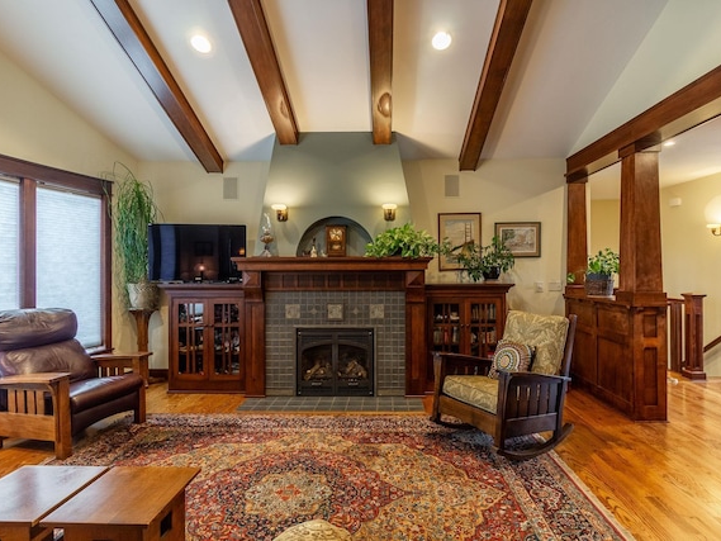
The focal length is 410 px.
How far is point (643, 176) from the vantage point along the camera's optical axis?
3.69 meters

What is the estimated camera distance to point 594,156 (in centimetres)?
432

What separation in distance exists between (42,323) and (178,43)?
2682 mm

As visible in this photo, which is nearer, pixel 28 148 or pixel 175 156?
pixel 28 148

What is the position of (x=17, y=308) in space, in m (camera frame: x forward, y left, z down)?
(3.92, 3.20, 0.35)

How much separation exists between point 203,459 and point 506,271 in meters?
3.72

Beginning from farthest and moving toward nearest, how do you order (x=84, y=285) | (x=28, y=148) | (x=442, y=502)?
(x=84, y=285) → (x=28, y=148) → (x=442, y=502)

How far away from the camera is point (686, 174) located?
5.73 m

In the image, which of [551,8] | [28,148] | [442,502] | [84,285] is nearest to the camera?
[442,502]

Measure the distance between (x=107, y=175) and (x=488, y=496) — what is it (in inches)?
198

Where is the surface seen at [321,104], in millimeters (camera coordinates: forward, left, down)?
(4399, 416, -1774)

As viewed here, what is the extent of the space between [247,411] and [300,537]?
284 centimetres

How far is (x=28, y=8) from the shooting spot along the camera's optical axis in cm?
335

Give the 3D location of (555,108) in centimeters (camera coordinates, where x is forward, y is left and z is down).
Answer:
(424, -204, -170)

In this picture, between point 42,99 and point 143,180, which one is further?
point 143,180

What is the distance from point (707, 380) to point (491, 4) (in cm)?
497

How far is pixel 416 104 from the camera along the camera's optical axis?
431 centimetres

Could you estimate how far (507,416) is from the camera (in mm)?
2782

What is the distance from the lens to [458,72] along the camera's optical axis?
390cm

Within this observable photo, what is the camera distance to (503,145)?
15.7 ft

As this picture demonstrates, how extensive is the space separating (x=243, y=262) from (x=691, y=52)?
421cm

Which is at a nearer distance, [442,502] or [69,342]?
[442,502]

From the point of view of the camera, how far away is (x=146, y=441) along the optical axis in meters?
3.25
